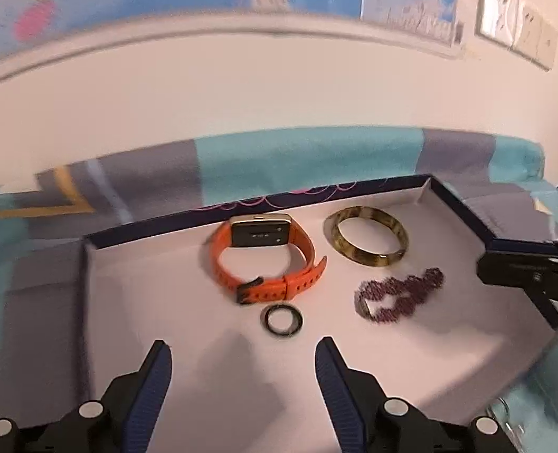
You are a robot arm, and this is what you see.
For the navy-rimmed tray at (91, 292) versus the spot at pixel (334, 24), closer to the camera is the navy-rimmed tray at (91, 292).
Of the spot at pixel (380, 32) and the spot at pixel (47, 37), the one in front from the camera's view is the spot at pixel (47, 37).
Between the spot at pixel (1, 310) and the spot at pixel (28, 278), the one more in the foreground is the spot at pixel (1, 310).
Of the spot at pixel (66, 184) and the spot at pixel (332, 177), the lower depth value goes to the spot at pixel (66, 184).
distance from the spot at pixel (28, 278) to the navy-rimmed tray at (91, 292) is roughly seventy-one millimetres
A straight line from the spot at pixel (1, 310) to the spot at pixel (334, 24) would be three hundred fifty-four millimetres long.
